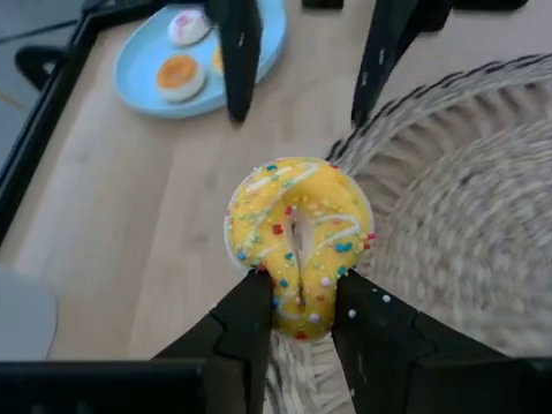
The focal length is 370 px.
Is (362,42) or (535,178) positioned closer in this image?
(535,178)

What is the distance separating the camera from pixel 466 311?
20.3 centimetres

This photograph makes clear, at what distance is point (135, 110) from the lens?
1.237 feet

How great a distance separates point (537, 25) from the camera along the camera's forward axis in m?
0.299

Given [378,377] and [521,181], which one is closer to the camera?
[378,377]

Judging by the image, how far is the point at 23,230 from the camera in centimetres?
32.9

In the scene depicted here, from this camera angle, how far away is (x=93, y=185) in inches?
13.23

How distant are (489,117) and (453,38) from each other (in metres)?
0.093

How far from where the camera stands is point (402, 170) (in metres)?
0.260

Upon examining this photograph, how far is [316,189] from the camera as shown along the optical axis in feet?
0.328

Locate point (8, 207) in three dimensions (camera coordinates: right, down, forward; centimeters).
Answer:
(-25.2, 0.0, 33.9)

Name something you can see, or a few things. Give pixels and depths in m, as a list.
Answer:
- yellow donut [300,235]: 0.100 m

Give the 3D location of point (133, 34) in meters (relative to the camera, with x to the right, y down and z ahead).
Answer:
(-0.161, -0.194, 0.413)

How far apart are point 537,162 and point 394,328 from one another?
0.225 meters

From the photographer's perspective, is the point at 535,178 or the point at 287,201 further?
the point at 535,178

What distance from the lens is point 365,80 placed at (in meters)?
0.142

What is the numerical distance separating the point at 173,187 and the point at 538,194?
0.256 meters

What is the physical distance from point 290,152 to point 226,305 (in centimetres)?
22.9
